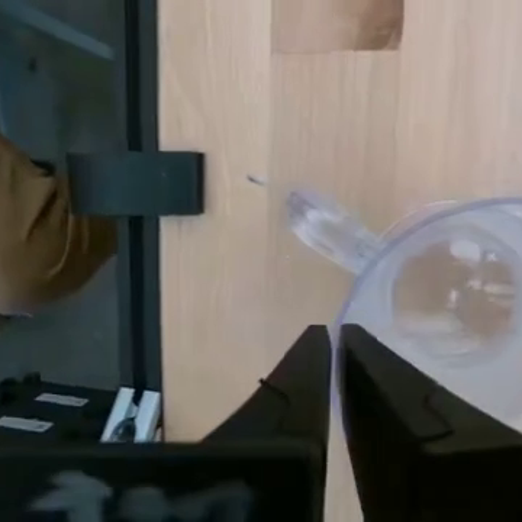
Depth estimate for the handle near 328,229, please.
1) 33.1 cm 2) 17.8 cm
2) 17.8 cm
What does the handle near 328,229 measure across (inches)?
0.7 in.
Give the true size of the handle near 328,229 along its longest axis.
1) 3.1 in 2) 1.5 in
2) 1.5 in
